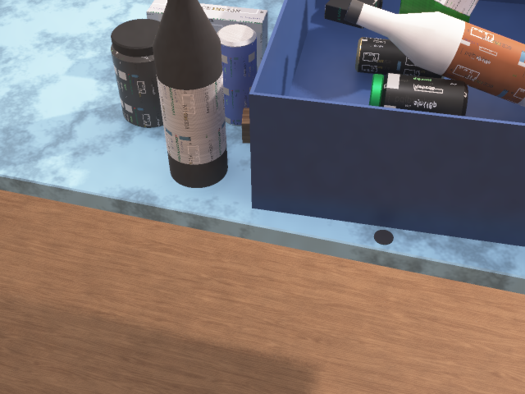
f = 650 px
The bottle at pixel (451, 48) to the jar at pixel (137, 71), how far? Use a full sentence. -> The distance of the bottle at pixel (451, 48) from the jar at pixel (137, 71) is about 41.1 cm.
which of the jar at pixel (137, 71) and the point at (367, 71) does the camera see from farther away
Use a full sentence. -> Of the two, the jar at pixel (137, 71) and the point at (367, 71), the farther is the point at (367, 71).
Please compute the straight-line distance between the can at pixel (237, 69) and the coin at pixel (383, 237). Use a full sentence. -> The distance separating the can at pixel (237, 69) and the coin at pixel (383, 237) is roughly 29.0 cm.
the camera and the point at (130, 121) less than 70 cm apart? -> nope
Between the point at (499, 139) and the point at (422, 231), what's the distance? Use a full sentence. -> As the crow flies, the point at (499, 139) to the point at (422, 231) is 15.6 cm.
